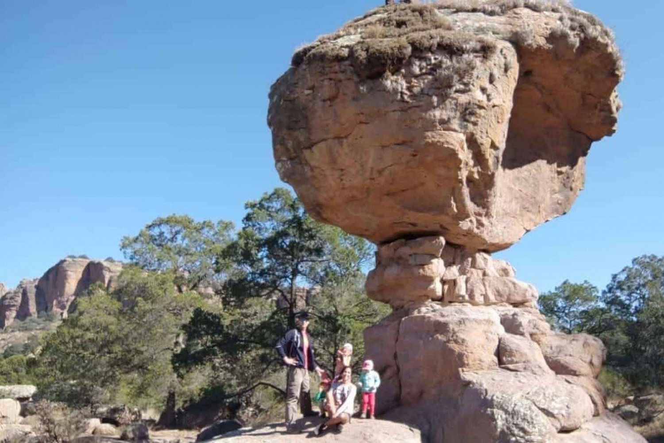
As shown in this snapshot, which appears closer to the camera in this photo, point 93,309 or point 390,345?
point 390,345

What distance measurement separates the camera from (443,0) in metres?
9.58

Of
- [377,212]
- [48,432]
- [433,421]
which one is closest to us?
[433,421]

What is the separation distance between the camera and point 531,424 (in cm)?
671

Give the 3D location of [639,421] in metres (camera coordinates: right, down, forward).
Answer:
(9.21, 5.97, 18.17)

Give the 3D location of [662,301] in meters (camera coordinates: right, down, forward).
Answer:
(11.43, 2.78, 21.05)

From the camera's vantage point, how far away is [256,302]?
19.3 meters

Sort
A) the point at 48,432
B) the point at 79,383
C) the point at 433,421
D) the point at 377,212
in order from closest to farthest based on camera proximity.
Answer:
1. the point at 433,421
2. the point at 377,212
3. the point at 48,432
4. the point at 79,383

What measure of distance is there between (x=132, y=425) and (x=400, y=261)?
42.3 ft

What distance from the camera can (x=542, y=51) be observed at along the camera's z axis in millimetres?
8961

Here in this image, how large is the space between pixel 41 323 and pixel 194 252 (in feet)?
179

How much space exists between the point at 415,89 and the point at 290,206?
10224mm

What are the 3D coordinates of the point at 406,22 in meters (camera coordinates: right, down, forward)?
(1.08, -2.91, 8.88)

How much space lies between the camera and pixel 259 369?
17734 millimetres

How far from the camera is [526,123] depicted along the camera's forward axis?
10.3 m

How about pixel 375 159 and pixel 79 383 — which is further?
pixel 79 383

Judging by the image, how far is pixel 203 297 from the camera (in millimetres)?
24344

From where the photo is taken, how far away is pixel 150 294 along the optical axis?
2188 cm

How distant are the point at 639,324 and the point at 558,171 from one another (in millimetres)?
12428

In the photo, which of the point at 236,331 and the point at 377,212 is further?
the point at 236,331

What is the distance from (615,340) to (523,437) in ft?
52.8

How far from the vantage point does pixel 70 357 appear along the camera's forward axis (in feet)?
65.0

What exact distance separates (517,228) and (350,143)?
329 cm
